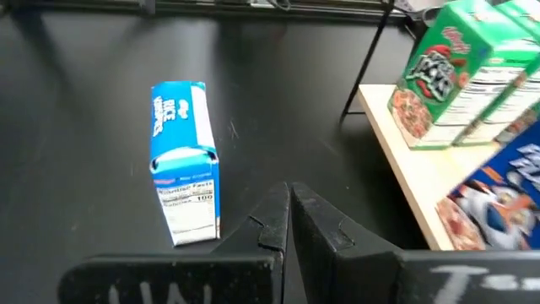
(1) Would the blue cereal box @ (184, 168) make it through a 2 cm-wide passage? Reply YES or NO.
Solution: NO.
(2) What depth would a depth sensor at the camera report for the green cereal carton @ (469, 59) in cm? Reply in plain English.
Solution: It's 22 cm away.
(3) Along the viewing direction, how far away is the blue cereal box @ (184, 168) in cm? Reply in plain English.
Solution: Roughly 16 cm.
